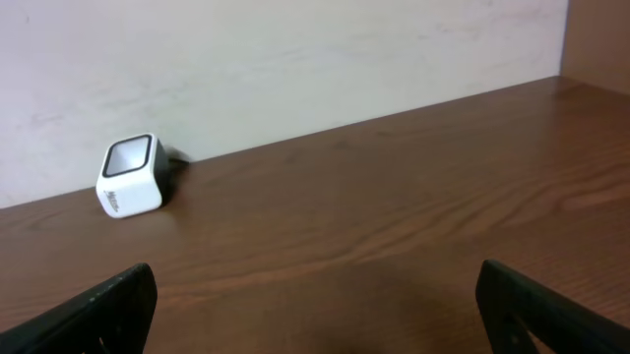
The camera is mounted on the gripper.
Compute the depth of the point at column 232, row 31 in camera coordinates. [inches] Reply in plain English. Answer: Measured from the camera, the point at column 232, row 31 is 20.1in away.
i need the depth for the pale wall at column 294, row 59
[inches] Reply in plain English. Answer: Relative to the camera, the pale wall at column 294, row 59 sits at a depth of 21.4in.
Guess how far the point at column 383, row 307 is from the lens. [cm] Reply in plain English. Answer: Along the camera's viewing axis, the point at column 383, row 307 is 27.0cm out.
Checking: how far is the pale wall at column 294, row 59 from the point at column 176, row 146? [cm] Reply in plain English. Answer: Measured in 3D, the distance from the pale wall at column 294, row 59 to the point at column 176, row 146 is 26.9cm.
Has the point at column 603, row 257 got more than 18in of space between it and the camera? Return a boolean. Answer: false
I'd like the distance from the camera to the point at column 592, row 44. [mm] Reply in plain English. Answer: From where the picture was taken, the point at column 592, row 44 is about 533mm away.
